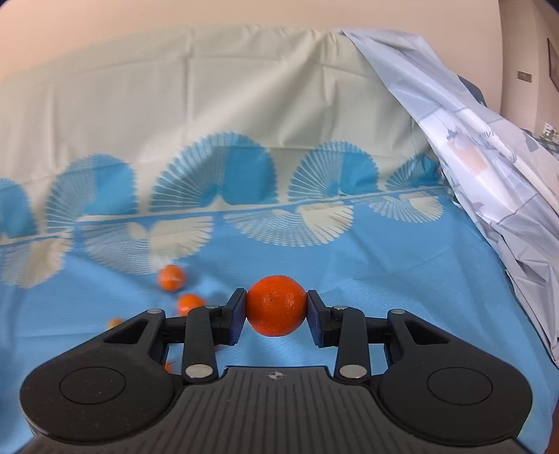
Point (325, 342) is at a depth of 91 millimetres.
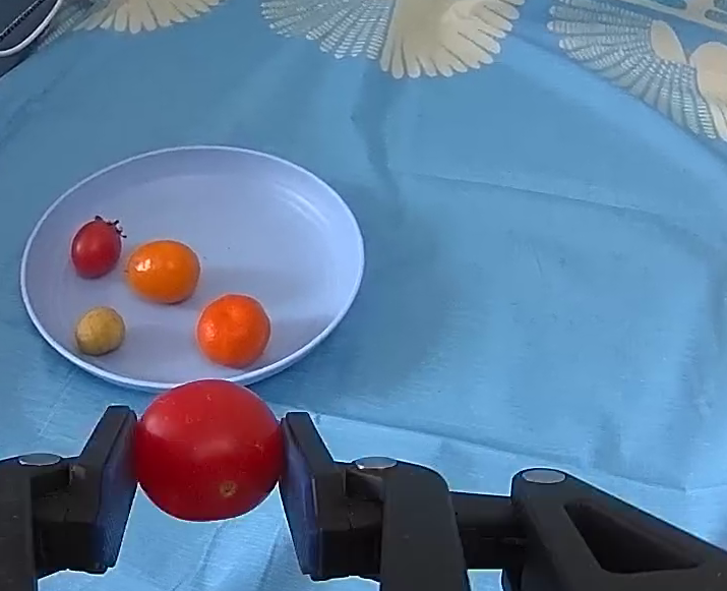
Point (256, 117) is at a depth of 534 millimetres.
